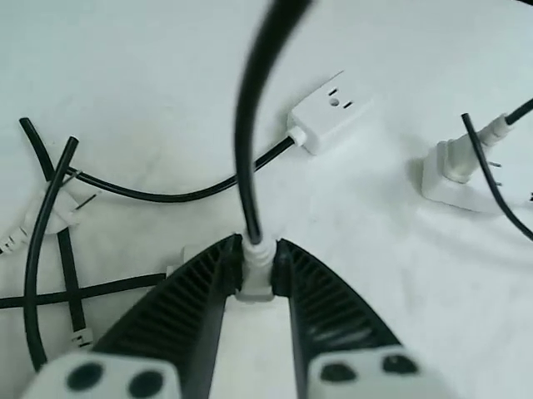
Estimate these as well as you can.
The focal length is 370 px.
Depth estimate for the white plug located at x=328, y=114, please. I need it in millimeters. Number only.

221

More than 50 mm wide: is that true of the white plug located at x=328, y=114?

No.

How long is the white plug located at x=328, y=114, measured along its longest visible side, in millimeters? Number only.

56

